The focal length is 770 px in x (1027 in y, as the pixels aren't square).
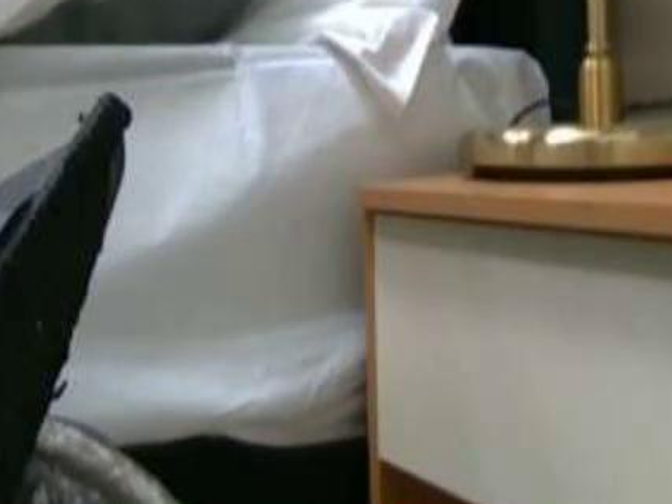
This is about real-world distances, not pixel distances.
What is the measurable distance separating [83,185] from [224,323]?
47.5 cm

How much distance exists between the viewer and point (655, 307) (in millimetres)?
396

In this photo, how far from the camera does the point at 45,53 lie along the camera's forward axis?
525mm

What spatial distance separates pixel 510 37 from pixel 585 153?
1.130 feet

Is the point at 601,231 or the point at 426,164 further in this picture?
the point at 426,164

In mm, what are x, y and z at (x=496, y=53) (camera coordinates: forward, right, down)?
(731, 156, -145)

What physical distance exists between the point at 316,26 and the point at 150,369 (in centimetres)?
25.6

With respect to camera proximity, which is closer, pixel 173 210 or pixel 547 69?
pixel 173 210

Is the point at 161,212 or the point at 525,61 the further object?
the point at 525,61

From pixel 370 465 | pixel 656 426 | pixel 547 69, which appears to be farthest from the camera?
pixel 547 69

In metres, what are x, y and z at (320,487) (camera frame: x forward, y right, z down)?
(0.681, -0.012, 0.149)

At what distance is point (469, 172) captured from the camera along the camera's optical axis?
2.007ft

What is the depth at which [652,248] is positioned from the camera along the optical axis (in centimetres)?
39.3

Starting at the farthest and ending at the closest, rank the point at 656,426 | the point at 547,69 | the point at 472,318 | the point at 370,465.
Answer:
the point at 547,69
the point at 370,465
the point at 472,318
the point at 656,426

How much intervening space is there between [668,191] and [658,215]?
53 mm

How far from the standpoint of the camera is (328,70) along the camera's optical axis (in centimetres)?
62.1

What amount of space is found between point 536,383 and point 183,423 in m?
0.249

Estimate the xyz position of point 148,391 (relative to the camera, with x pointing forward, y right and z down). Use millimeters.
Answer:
(553, -127, 71)

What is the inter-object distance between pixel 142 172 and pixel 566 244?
291 mm

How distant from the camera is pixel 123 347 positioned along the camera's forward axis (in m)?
0.545

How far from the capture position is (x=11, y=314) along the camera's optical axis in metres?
0.093

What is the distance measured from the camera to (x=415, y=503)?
0.649 metres

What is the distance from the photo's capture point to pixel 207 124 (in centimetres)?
57.1
